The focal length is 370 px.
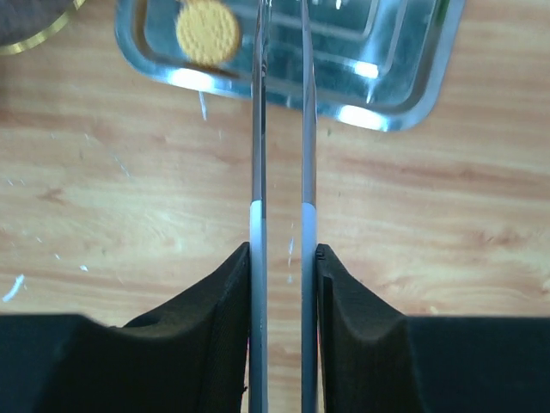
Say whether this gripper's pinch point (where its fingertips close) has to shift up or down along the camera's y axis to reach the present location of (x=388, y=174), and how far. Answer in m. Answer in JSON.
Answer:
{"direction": "up", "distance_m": 0.046}

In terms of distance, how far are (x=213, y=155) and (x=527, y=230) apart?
28.2 centimetres

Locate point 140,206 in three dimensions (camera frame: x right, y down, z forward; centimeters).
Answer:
(-11.7, 0.0, 33.4)

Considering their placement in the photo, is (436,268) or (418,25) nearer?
(418,25)

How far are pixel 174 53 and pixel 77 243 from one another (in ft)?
0.62

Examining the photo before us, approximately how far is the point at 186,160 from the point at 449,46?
232 millimetres

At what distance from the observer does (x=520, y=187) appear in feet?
0.99

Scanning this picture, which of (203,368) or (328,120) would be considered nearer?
(203,368)

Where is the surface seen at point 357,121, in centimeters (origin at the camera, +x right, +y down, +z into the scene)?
(6.7, -6.9, 29.6)

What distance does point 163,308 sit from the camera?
0.282 ft

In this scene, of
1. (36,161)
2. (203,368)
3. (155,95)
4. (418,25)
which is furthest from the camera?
(36,161)

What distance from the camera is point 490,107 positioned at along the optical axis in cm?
29.1

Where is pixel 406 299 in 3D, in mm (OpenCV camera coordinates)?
(121, 86, 331)

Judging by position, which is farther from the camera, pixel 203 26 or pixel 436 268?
pixel 436 268

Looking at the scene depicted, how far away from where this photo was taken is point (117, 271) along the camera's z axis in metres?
0.35

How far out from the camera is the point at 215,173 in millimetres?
322

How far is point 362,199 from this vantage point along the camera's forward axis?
31.6 centimetres

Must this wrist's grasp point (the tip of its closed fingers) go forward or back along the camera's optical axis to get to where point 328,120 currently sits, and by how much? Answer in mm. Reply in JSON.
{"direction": "forward", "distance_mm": 155}

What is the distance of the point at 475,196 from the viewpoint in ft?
1.01

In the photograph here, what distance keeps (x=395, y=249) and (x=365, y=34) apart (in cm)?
18.2

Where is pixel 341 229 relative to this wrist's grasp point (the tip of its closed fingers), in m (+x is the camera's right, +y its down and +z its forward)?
(0.054, 0.001, 0.173)

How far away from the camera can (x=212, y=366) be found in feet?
0.24

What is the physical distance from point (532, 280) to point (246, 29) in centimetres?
33.0

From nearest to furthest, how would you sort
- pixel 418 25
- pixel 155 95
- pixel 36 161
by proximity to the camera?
pixel 418 25 < pixel 155 95 < pixel 36 161

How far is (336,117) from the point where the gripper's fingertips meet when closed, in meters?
0.18

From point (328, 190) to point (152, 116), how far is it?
0.16m

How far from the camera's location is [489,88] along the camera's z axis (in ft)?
0.94
